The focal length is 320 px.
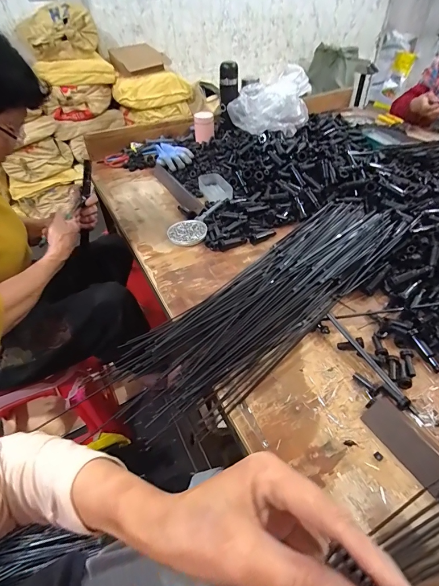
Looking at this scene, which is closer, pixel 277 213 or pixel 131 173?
pixel 277 213

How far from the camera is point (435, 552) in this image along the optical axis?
0.316 metres

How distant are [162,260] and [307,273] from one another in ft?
0.970

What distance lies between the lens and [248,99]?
3.024 feet

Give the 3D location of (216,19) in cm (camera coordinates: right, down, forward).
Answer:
(-2.0, -184.3, 213.8)

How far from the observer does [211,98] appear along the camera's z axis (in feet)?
6.200

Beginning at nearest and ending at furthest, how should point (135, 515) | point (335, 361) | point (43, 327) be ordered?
point (135, 515)
point (335, 361)
point (43, 327)

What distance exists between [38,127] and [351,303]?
202.5 centimetres

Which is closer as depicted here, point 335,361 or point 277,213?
point 335,361

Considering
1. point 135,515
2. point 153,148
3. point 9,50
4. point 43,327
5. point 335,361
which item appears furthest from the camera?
point 153,148

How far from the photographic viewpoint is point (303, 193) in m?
0.775

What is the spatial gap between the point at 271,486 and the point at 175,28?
2.669 m

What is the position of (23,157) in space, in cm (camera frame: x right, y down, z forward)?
(-115.0, -79.4, 187.7)

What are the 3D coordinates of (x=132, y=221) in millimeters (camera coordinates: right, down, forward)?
(-212, -175, 784)

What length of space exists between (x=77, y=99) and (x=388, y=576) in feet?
7.561

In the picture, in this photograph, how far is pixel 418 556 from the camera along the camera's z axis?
0.315 metres

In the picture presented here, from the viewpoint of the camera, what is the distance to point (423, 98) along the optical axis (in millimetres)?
1045

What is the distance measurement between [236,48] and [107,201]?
6.729 ft

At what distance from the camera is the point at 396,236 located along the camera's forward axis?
601 millimetres

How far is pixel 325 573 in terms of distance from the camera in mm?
166

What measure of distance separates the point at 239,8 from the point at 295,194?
2.163m

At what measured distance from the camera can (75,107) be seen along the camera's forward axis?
182.7 cm

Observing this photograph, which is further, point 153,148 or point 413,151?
point 153,148
